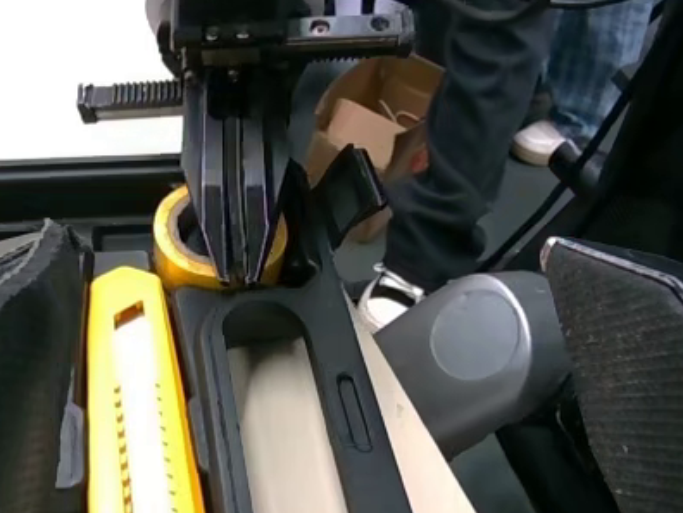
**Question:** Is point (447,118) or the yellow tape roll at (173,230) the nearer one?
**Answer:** The yellow tape roll at (173,230).

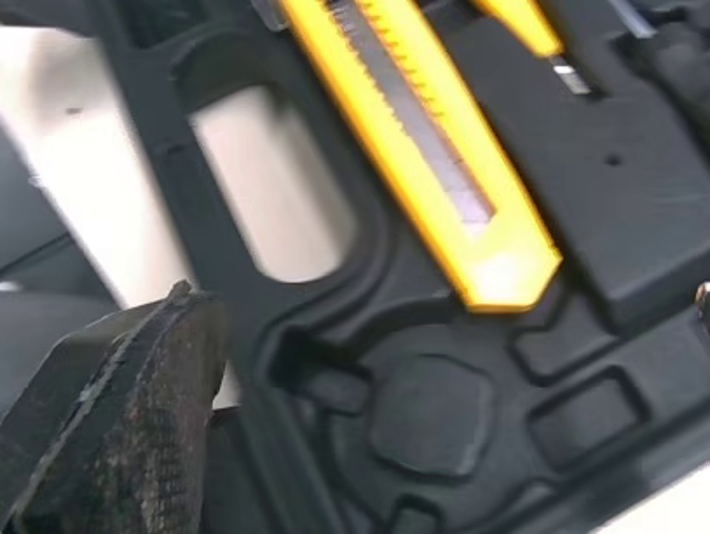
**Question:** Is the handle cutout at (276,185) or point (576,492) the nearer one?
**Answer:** Point (576,492).

